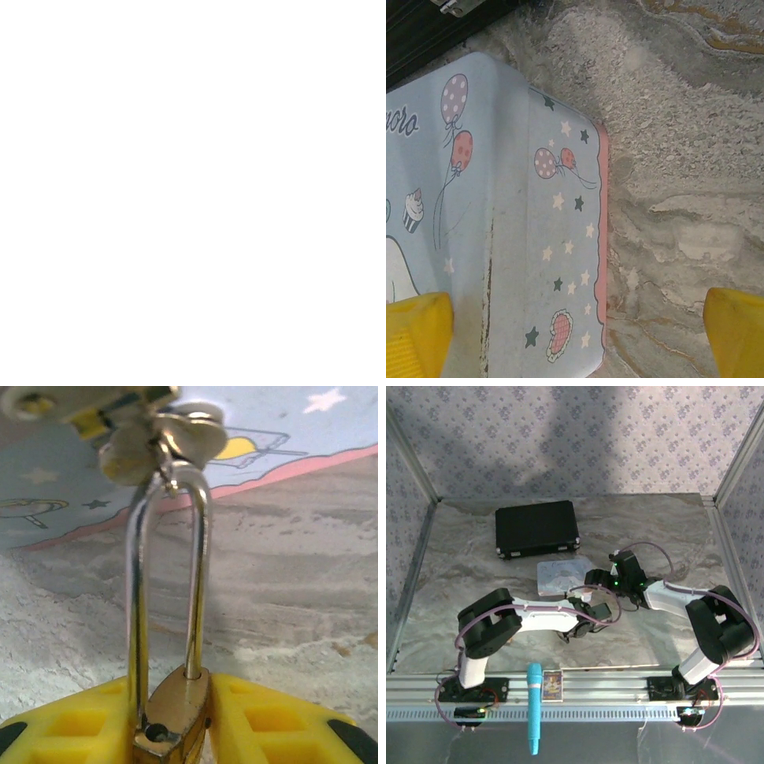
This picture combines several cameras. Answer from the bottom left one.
[INFO] further back: the surface at (169,647) or the padlock @ (171,726): The surface at (169,647)
[INFO] measured depth of the key @ (167,437): 2 inches
[INFO] depth of the surface at (350,701): 3 inches
[INFO] the surface at (266,587) camera depth: 4 inches
